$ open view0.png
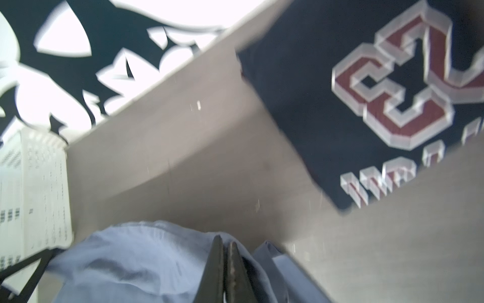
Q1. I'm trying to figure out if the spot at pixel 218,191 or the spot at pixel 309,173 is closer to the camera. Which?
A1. the spot at pixel 309,173

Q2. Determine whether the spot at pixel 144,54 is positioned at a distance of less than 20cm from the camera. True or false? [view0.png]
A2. false

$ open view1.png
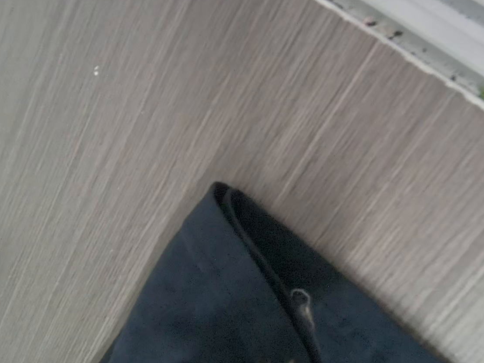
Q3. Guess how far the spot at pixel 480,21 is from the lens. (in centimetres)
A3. approximately 11cm

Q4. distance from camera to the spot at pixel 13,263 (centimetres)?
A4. approximately 25cm

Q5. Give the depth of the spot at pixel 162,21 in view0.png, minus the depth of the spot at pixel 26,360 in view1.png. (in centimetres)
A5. 8cm

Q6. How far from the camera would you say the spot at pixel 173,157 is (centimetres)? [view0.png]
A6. approximately 36cm

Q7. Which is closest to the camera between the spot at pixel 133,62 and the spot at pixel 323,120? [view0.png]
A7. the spot at pixel 323,120

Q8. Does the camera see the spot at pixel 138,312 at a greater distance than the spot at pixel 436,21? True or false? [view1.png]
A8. true

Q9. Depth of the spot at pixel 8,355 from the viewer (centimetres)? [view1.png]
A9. approximately 25cm

